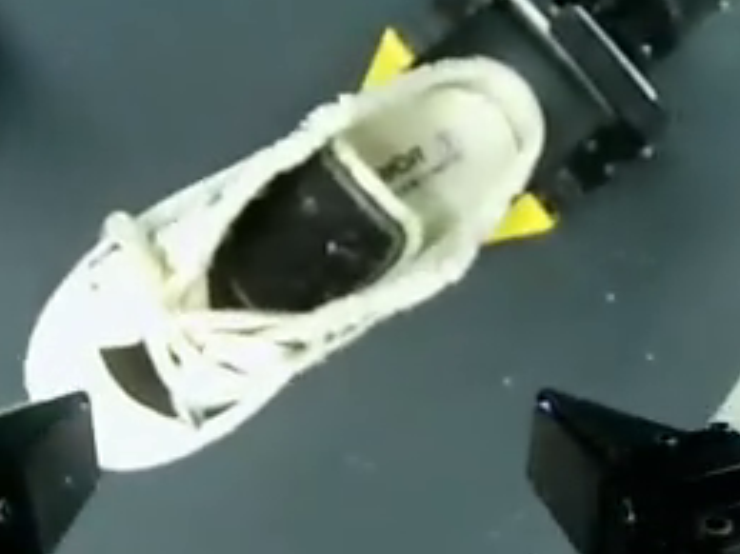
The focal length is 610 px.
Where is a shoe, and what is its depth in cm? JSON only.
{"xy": [210, 298], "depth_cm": 21.2}
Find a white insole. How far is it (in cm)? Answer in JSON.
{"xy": [444, 149], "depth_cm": 28.0}
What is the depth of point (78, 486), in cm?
9.3
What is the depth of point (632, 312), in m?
0.293
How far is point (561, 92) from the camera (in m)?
0.270
